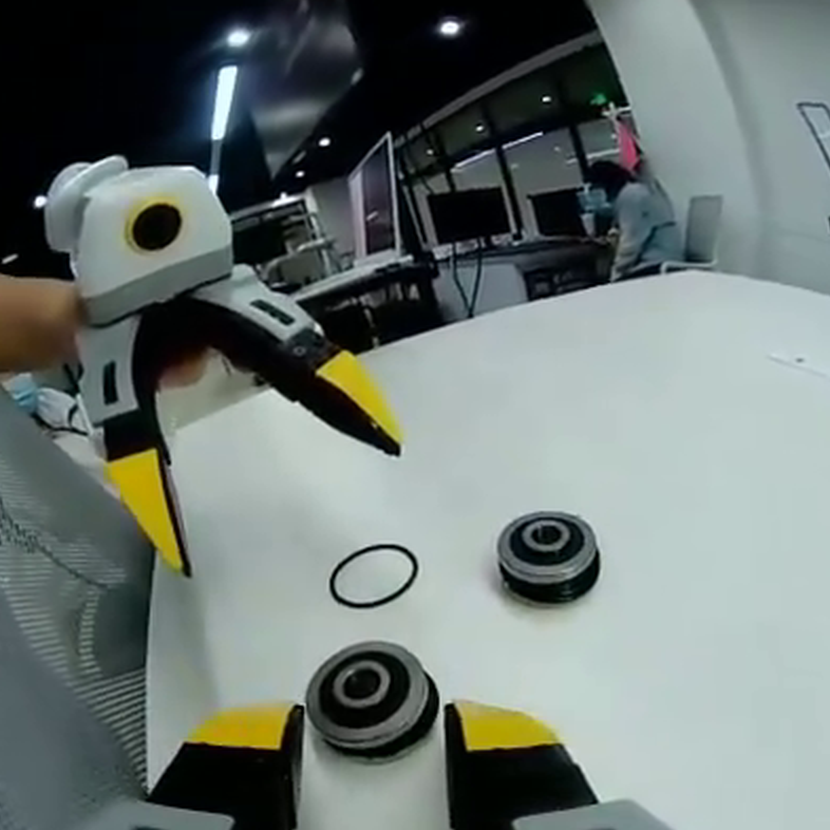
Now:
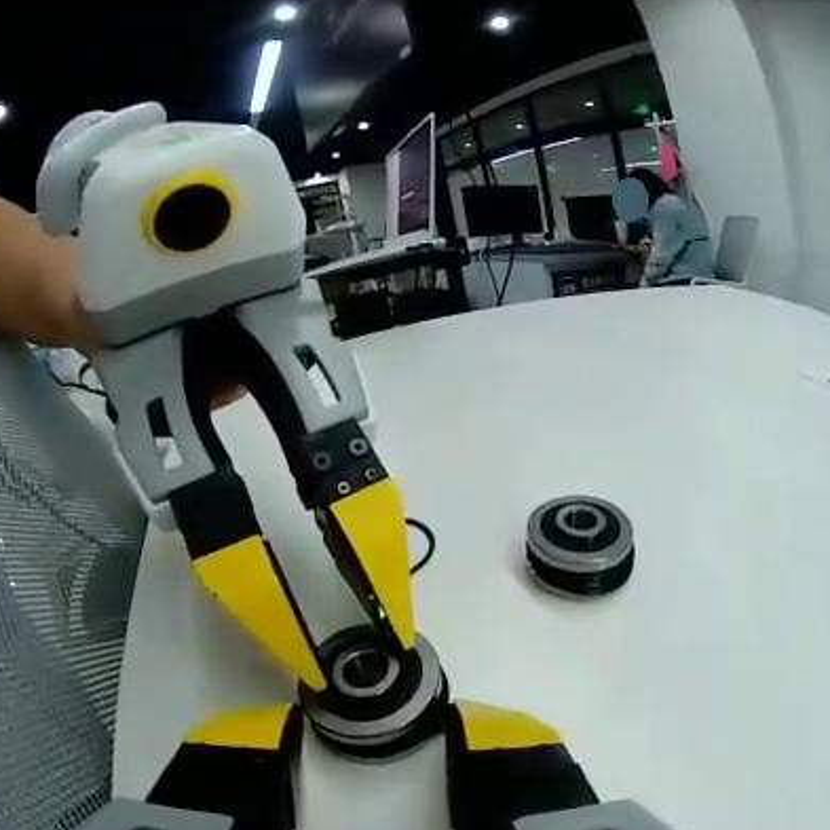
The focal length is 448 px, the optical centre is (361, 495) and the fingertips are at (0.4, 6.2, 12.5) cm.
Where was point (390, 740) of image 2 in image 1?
[387, 742]
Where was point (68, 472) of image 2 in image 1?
[64, 517]
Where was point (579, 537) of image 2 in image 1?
[546, 551]
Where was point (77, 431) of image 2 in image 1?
[70, 478]
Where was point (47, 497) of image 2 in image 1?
[46, 544]
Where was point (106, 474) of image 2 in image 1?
[102, 515]
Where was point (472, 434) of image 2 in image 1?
[446, 455]
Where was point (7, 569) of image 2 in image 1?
[18, 617]
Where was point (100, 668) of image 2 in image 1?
[117, 700]
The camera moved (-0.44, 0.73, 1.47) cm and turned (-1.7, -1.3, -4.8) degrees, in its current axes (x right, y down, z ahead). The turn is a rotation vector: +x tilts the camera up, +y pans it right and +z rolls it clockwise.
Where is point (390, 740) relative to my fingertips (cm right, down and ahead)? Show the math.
Same point in image 1: (387, 742)
Lens distortion: too large to triangulate
Estimated depth ≈ 10.7 cm
Right of the camera ≈ 0.8 cm
Down from the camera ≈ 6.5 cm
From the fingertips = (right, down, depth) - fingertips = (0.8, 6.5, 10.7) - (0.4, 6.2, 12.5) = (0.4, 0.3, -1.8) cm
Would the fingertips close on that exact spot? yes
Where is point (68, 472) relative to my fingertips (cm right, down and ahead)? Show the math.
Same point in image 1: (64, 517)
Lens distortion: too large to triangulate
Estimated depth ≈ 23.6 cm
Right of the camera ≈ -18.3 cm
Down from the camera ≈ -1.5 cm
From the fingertips = (right, down, depth) - fingertips = (-18.3, -1.5, 23.6) - (0.4, 6.2, 12.5) = (-18.7, -7.7, 11.1) cm
Would the fingertips close on that exact spot? no
